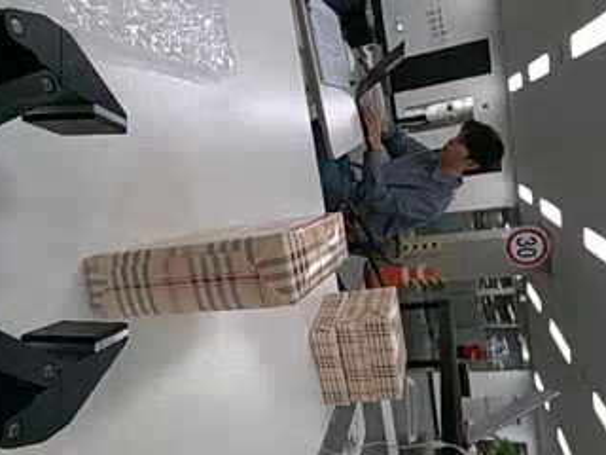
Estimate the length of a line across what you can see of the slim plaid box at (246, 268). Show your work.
Actual size ≈ 13.5 cm
Endpoints: (89, 294), (347, 253)
Size in the image = √((347 - 89)² + (294 - 253)²) = 261 px
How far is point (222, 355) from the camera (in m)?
0.30
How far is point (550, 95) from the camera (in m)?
5.50
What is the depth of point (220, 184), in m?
0.33
